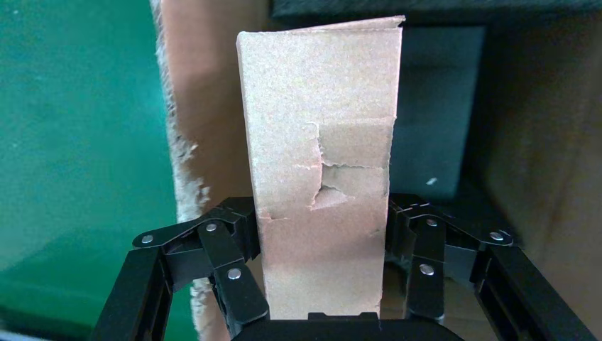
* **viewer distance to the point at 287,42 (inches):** 4.2
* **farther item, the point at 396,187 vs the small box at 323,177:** point at 396,187
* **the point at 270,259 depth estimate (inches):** 5.5
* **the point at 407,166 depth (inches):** 15.5
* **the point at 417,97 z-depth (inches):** 14.3
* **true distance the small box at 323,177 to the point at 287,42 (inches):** 2.1
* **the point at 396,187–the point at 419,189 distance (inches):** 1.1
